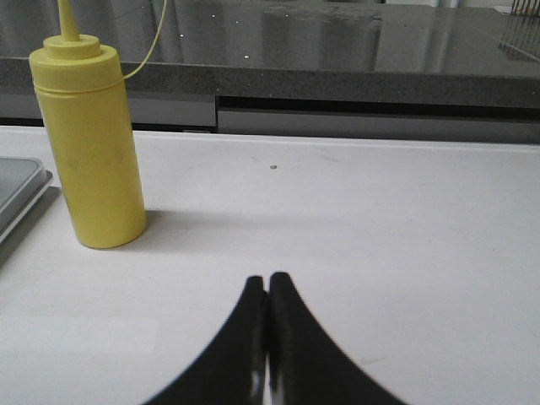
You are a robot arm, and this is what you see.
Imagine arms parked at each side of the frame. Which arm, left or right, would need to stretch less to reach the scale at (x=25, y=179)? Left.
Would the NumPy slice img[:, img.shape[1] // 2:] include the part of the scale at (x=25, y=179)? No.
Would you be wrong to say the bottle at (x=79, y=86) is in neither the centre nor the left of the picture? Yes.
